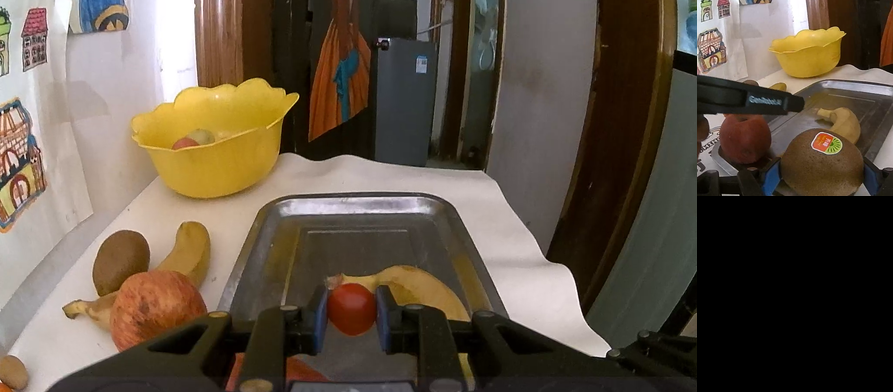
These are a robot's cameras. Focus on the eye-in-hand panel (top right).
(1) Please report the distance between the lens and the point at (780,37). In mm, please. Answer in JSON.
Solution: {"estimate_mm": 598}
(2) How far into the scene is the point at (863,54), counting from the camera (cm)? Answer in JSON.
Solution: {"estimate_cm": 76.4}
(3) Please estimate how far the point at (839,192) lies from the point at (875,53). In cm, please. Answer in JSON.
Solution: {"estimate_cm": 80.5}
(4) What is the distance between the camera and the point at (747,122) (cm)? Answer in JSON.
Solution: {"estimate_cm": 21.3}
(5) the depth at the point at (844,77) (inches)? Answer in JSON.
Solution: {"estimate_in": 18.1}
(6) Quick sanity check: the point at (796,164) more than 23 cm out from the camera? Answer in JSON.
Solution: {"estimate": false}
